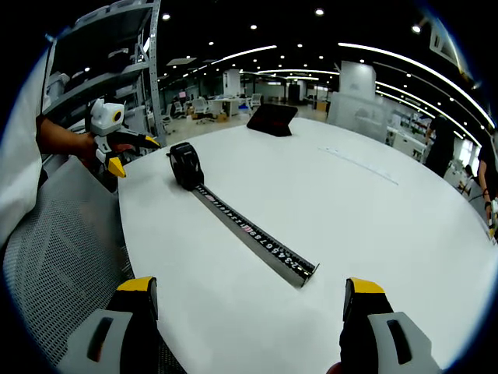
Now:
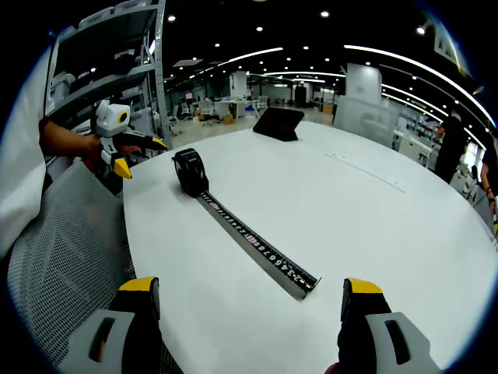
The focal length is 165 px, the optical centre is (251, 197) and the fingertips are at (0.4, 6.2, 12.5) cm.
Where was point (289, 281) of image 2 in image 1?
[286, 269]
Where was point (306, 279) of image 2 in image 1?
[304, 266]
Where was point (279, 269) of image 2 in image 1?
[277, 257]
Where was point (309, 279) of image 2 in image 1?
[307, 266]
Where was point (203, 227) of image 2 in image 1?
[199, 219]
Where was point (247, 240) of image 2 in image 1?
[244, 230]
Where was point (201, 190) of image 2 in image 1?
[196, 183]
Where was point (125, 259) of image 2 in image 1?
[122, 257]
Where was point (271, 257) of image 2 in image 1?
[268, 245]
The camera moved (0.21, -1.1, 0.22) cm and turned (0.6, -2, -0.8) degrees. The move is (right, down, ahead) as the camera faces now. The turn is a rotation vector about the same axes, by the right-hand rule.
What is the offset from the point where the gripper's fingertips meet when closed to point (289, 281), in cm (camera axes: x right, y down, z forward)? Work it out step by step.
Same point in image 1: (286, 269)
Lens distortion: too large to triangulate
Depth ≈ 16.2 cm
Right of the camera ≈ 4.2 cm
Down from the camera ≈ 9.2 cm
From the fingertips = (right, down, depth) − fingertips = (4.2, 9.2, 16.2) − (0.4, 6.2, 12.5) = (3.8, 3.0, 3.7) cm
If I closed now, would that point be between the fingertips? no
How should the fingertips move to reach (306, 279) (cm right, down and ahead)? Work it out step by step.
Same point in image 1: (304, 266)
Lens distortion: too large to triangulate
Depth ≈ 15.8 cm
Right of the camera ≈ 6.1 cm
Down from the camera ≈ 9.0 cm
From the fingertips = (right, down, depth) − fingertips = (6.1, 9.0, 15.8) − (0.4, 6.2, 12.5) = (5.7, 2.8, 3.3) cm
If I closed now, would that point be between the fingertips? no
